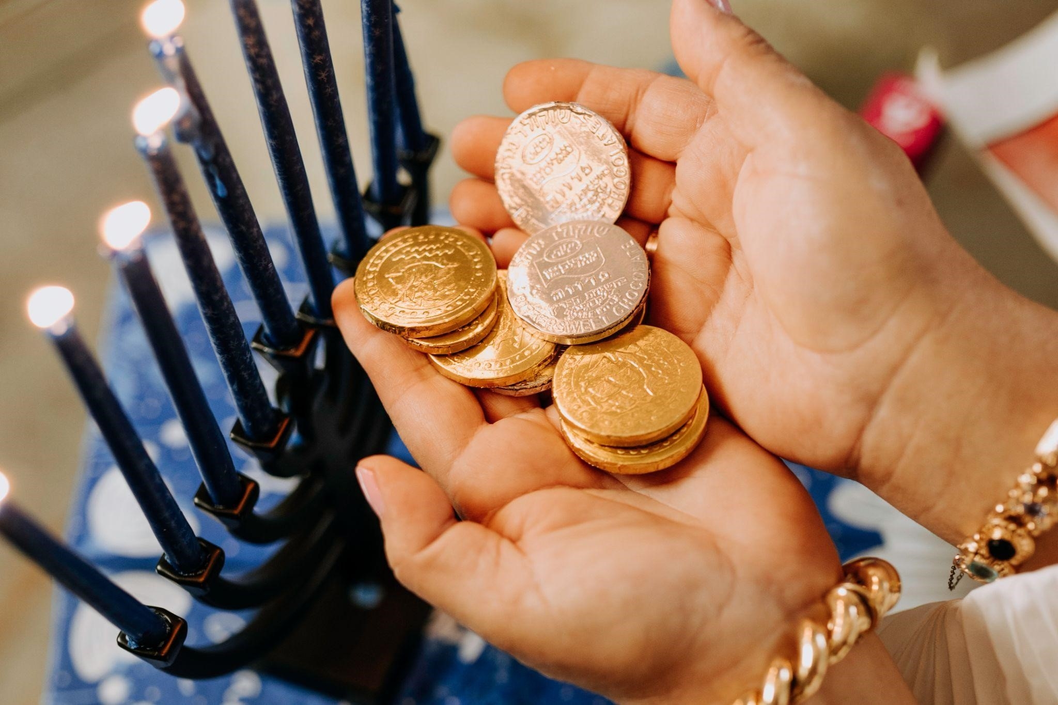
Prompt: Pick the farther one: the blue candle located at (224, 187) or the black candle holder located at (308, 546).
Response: black candle holder

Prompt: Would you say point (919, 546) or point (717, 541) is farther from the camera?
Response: point (919, 546)

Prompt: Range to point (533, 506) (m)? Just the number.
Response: 0.41

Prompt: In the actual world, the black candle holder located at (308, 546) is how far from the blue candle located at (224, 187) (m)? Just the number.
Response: 0.20

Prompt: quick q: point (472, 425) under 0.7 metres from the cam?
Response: Yes

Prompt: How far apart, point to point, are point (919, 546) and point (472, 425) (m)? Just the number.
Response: 0.27

